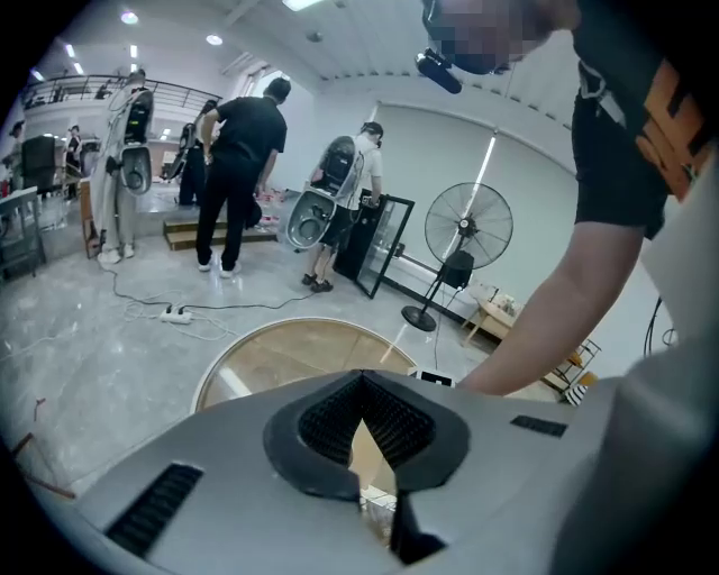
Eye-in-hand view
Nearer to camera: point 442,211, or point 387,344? Point 387,344.
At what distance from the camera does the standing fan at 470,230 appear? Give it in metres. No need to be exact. Roughly 1.3 m.
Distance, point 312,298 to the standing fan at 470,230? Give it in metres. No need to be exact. Roughly 1.5 m.
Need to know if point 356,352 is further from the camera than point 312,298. No.
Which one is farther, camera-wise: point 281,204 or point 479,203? Point 281,204.
